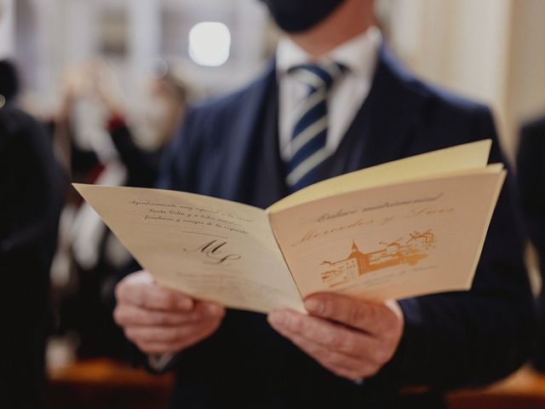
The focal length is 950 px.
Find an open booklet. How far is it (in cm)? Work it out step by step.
Position in the image: (316, 233)
Edges: (125, 246), (490, 219)
Size in the image = √((490 − 125)² + (246 − 219)²) = 366 px
Actual size ≈ 25.0 cm
Distance = focal length × actual size ÷ size in the image = 950 × 25.0 ÷ 366 = 64.9 cm
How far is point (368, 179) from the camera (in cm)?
61.2
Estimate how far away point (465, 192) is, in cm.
62.1
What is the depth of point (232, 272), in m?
0.689
